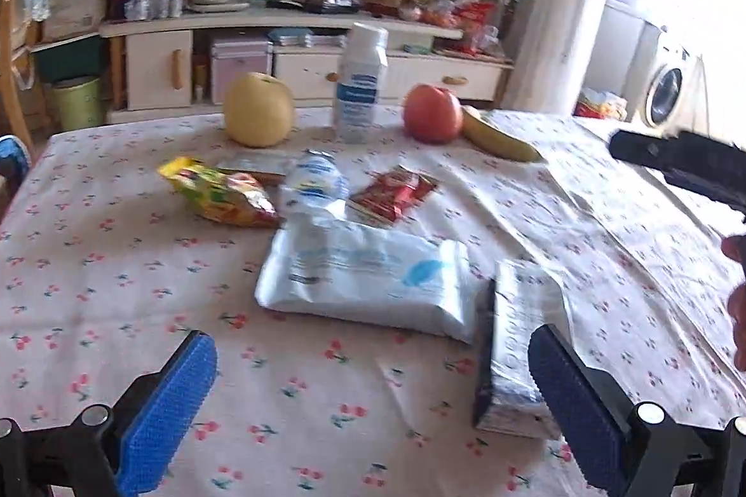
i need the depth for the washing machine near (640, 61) 184.9 centimeters
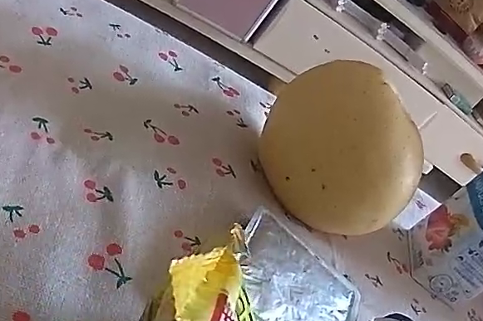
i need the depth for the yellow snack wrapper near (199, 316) 10.7 centimeters
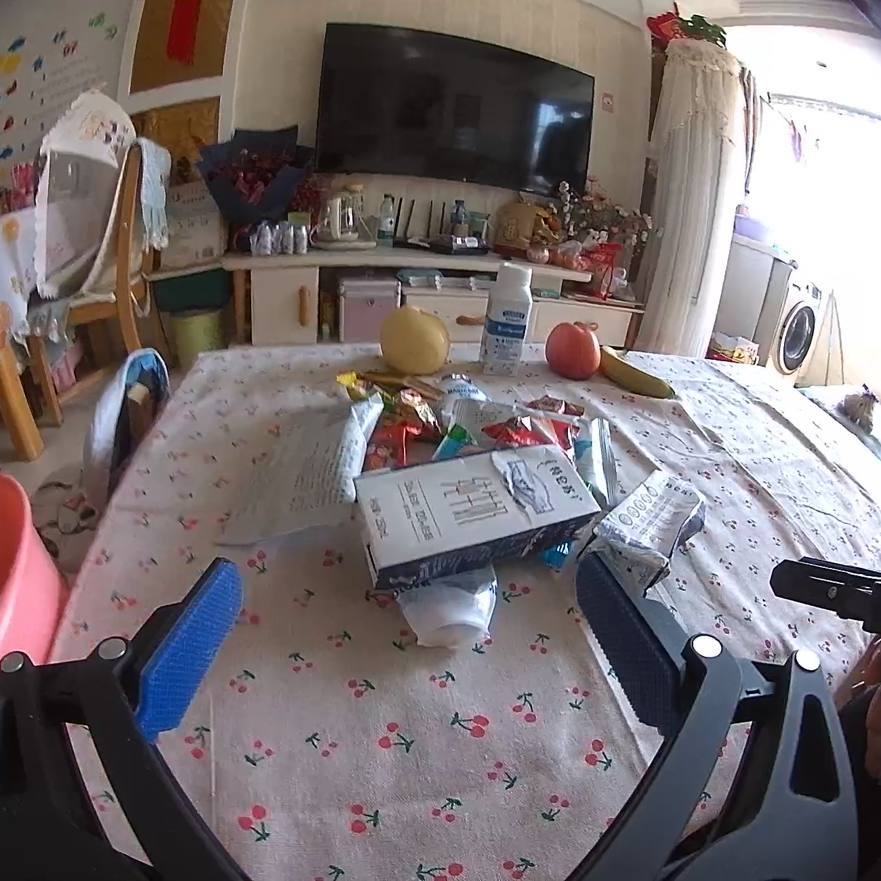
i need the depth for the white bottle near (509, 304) 45.7 centimeters
